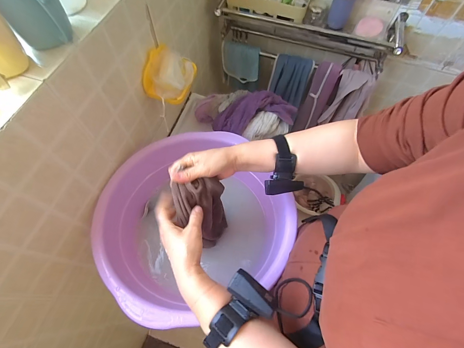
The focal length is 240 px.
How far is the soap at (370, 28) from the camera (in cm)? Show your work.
Edges: (354, 27), (383, 27)
Actual size ≈ 8.8 cm
Size in the image = 383 - 354 = 29 px
Distance from the camera = focal length · actual size / size in the image = 240 · 8.8 / 29 = 72.8 cm
